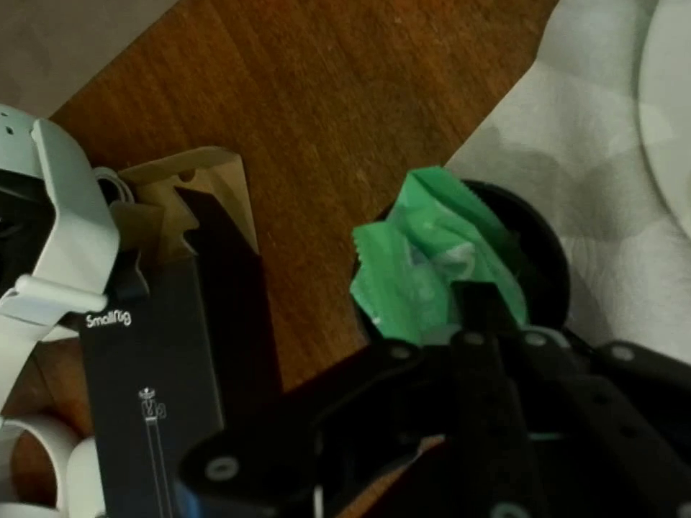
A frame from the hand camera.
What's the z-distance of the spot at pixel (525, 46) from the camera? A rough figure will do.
Roughly 0.28 m
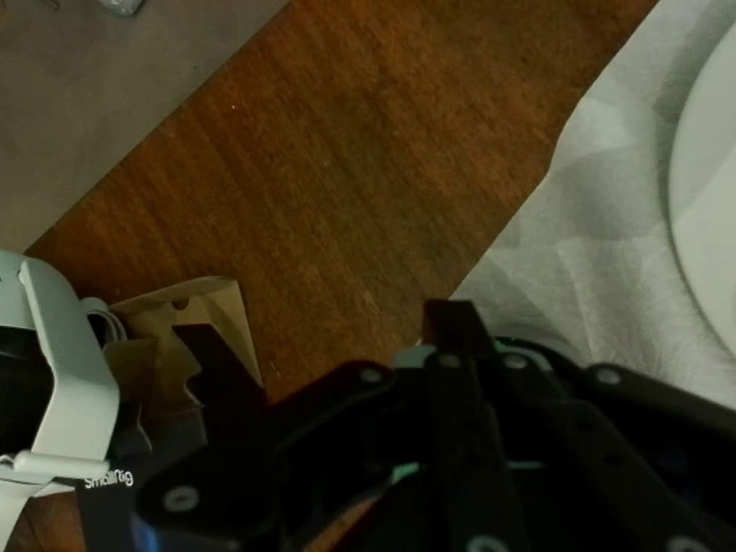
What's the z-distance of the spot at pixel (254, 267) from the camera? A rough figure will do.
Roughly 0.33 m
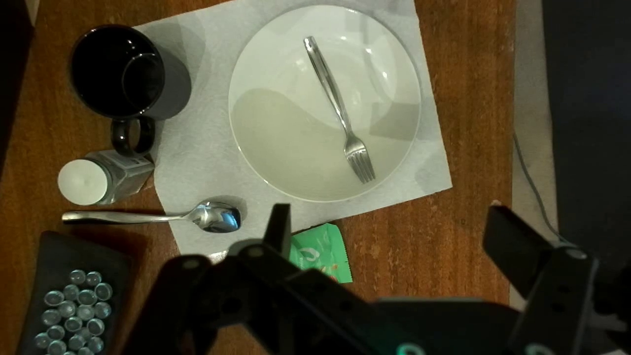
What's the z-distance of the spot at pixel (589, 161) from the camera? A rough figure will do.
Roughly 1.29 m
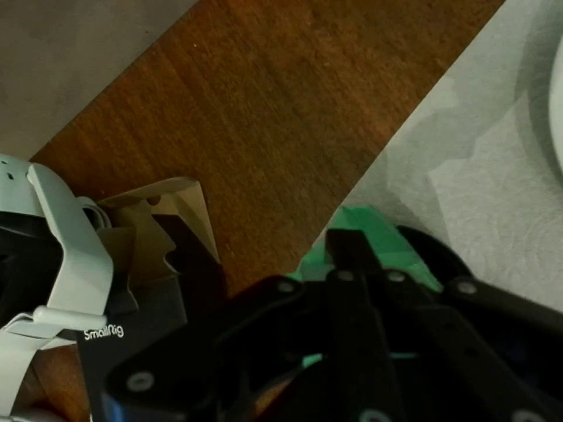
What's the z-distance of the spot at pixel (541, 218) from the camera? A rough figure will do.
Roughly 0.26 m
